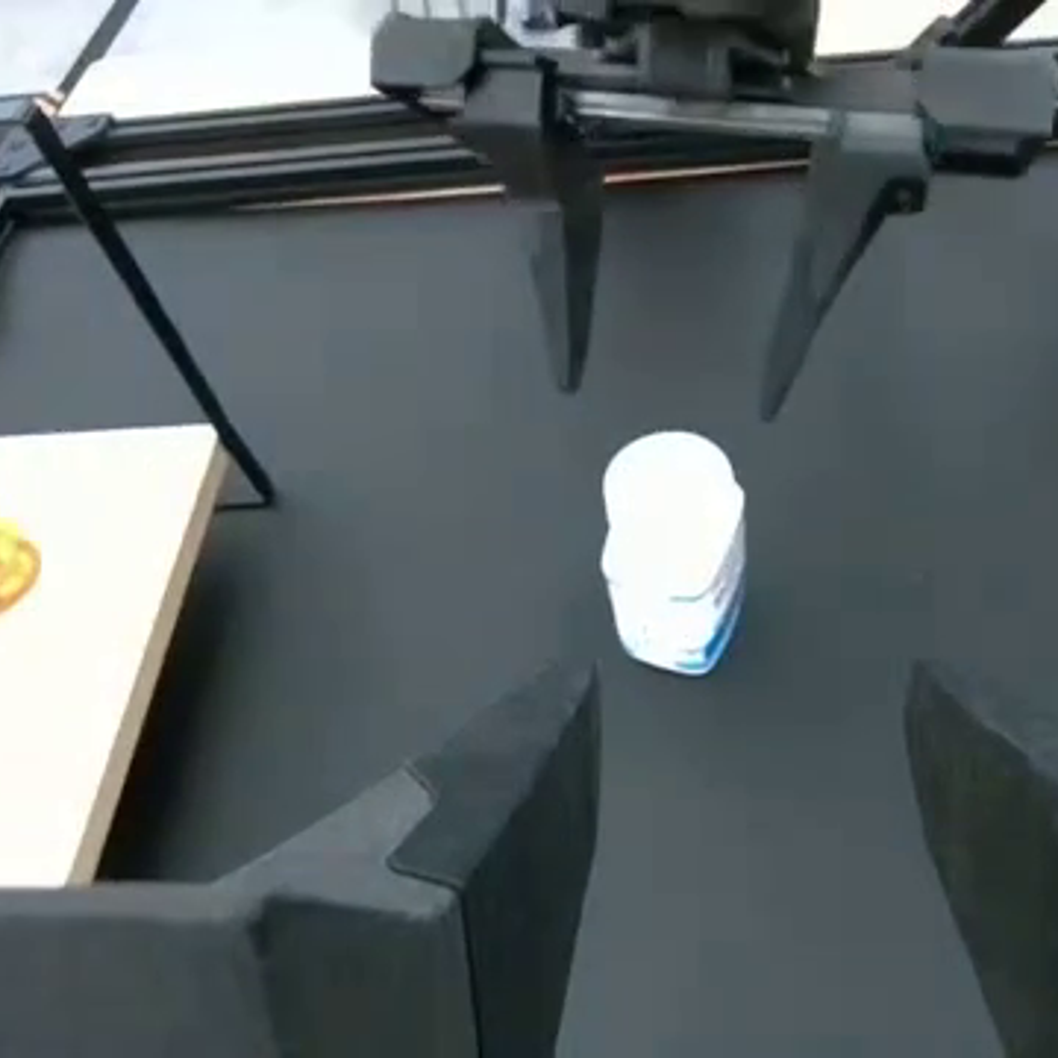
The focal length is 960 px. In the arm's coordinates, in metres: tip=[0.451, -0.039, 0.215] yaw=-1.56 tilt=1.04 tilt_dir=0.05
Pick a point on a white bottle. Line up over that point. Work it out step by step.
White bottle: pixel (674, 551)
Spot straight below the gripper: below the picture
Error right in the picture ≈ -0.016 m
Error up in the picture ≈ 0.132 m
Picture right, in the arm's axes = (cos(yaw), sin(yaw)) = (cos(-1.56), sin(-1.56)) = (0.011, -1.000)
Picture up, in the arm's axes = (-sin(yaw), cos(yaw)) = (1.000, 0.011)
Move = error right × picture right + error up × picture up = -0.016 × (0.011, -1.000) + 0.132 × (1.000, 0.011) = (0.132, 0.017) m
New position = tip + move = (0.451, -0.039) + (0.132, 0.017) = (0.583, -0.022) m
Distance to move = √(0.132² + 0.017²) = 0.133 m
Lined up before the move (within 0.02 m)? 0.133 ≥ 0.02, so no
